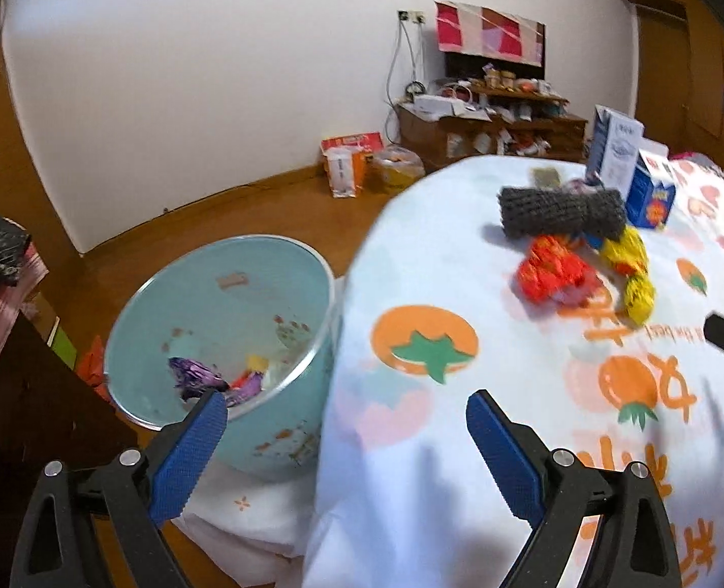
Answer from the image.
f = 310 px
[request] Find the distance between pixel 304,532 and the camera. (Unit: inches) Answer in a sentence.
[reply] The estimated depth of pixel 304,532 from the camera is 10.9 in.
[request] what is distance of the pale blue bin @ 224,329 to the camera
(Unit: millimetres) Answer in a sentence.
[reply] The z-distance from the camera to the pale blue bin @ 224,329 is 372 mm.
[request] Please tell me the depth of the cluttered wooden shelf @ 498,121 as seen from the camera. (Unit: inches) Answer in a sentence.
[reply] Seen from the camera, the cluttered wooden shelf @ 498,121 lies at a depth of 61.5 in.
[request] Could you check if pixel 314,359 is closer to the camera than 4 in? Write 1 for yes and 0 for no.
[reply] 0
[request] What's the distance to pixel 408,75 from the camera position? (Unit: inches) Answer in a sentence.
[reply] The distance from the camera to pixel 408,75 is 64.8 in.
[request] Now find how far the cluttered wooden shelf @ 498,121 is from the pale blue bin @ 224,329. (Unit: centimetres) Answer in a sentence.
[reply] From the pale blue bin @ 224,329 to the cluttered wooden shelf @ 498,121 it is 190.4 cm.
